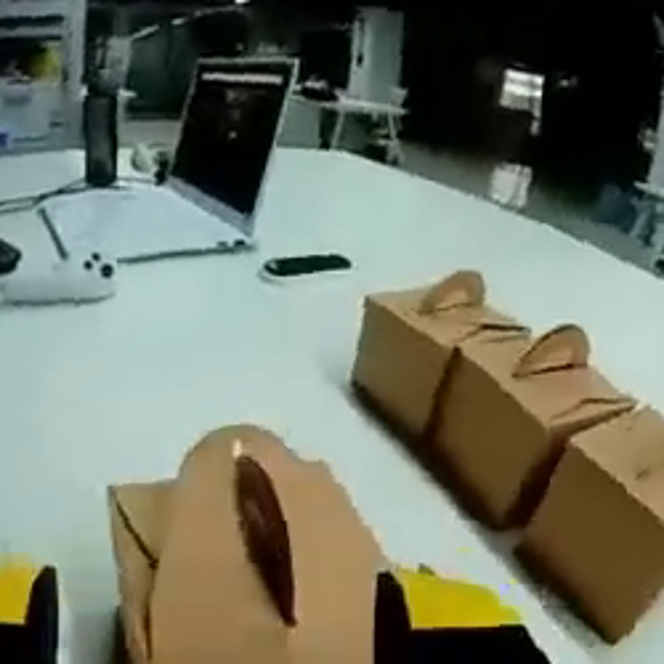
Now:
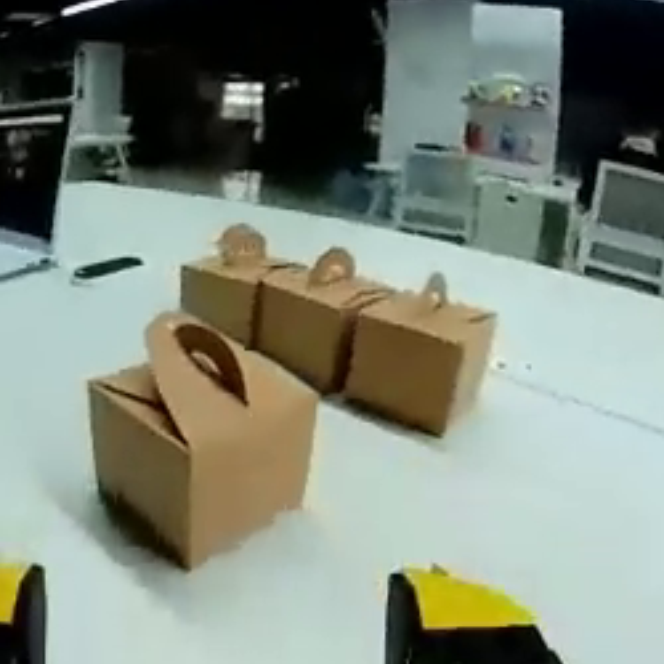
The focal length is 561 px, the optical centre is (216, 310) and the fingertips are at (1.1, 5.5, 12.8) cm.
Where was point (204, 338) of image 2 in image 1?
[263, 486]
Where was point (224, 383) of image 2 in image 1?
[266, 564]
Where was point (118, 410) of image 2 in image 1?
[123, 548]
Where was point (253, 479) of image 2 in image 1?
out of view
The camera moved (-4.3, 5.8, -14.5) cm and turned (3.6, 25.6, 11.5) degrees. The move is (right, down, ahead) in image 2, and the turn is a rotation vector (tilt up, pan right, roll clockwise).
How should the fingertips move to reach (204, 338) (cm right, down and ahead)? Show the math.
Same point in image 1: (263, 486)
Lens distortion: small
Without the rotation = (263, 486) rotated by (-3.6, -25.6, -11.5) degrees = (45, 549)
Disparity in y = 549 - 338 = 211 px
Pixels from centre = 549 - 310 = 239 px
Depth = (focal length * move down - pixels from centre * move ahead) / disparity = (561 * 5.8 - 239 * (-14.5)) / 211 = (3253.8 - (-3465.5)) / 211 = 6719.3 / 211 = 31.8 cm
Right of the camera = (x - centre x) * depth / focal length = (204 - 216) * 31.8 / 561 = -0.7 cm
Down from the camera = (y - centre y) * depth / focal length = (338 - 310) * 31.8 / 561 = 1.6 cm
Offset = (right, down, depth) - fingertips = (-0.7, 1.6, 31.8) - (1.1, 5.5, 12.8) = (-1.8, -3.9, 19.0) cm
Between the fingers? no
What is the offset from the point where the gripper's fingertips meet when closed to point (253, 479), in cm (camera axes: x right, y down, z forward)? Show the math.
Same point in image 1: out of view, so can't triangulate
Depth: about 30.0 cm
Right of the camera: about 2.1 cm
Down from the camera: about 9.3 cm
Offset = (right, down, depth) - fingertips = (2.1, 9.3, 30.0) - (1.1, 5.5, 12.8) = (1.0, 3.8, 17.2) cm
Between the fingers? no
